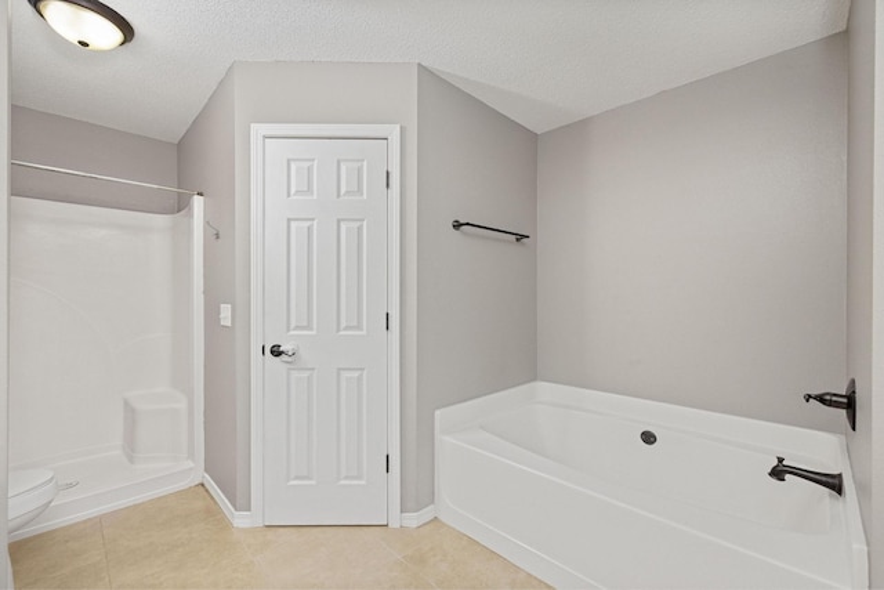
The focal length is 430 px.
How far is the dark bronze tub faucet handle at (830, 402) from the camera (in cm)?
147.7
